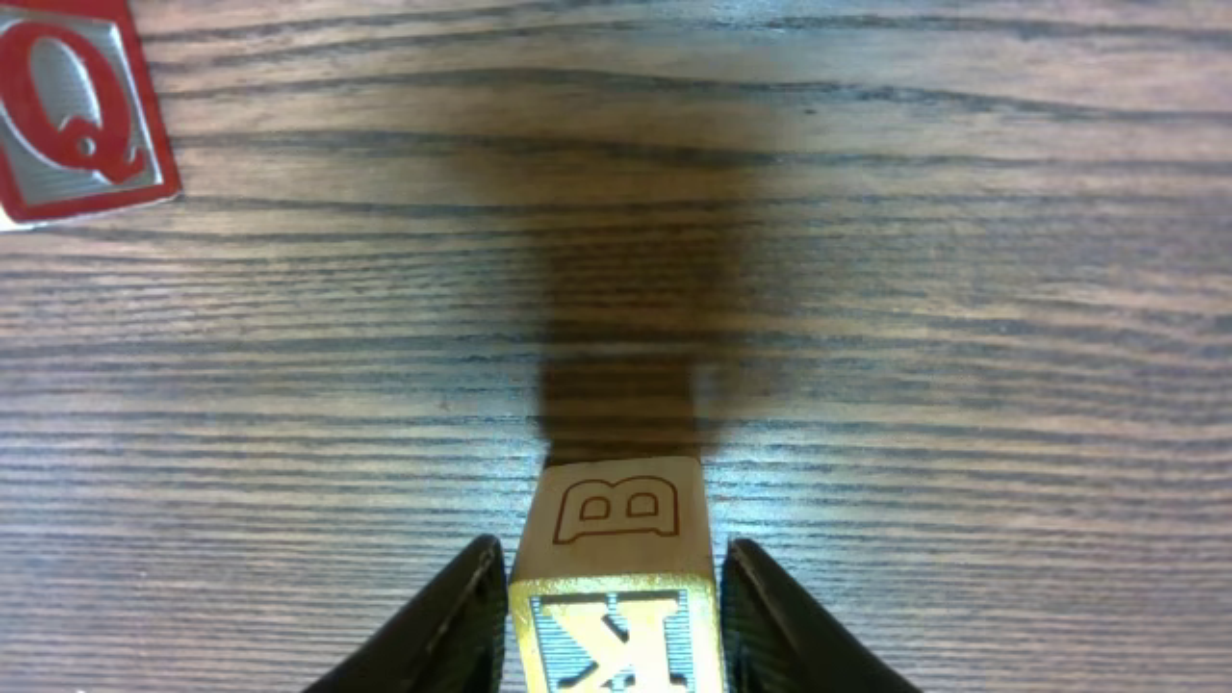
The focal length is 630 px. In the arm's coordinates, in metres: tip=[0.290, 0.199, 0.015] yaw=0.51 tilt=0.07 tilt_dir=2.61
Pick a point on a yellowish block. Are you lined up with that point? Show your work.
Yellowish block: pixel (613, 595)
Going straight down, the gripper lands at: (609, 573)
Gap right in the picture ≈ 0.001 m
Gap up in the picture ≈ 0.002 m
Picture right, in the arm's axes = (cos(yaw), sin(yaw)) = (cos(0.51), sin(0.51)) = (0.873, 0.488)
Picture up, in the arm's axes = (-sin(yaw), cos(yaw)) = (-0.488, 0.873)
Move = gap right × picture right + gap up × picture up = 0.001 × (0.873, 0.488) + 0.002 × (-0.488, 0.873) = (0.000, 0.002) m
Target = tip + move = (0.290, 0.199) + (0.000, 0.002) = (0.290, 0.201) m
Length of the move = √(0.000² + 0.002²) = 0.002 m
Lined up (within 0.02 m)? 0.002 < 0.02, so yes
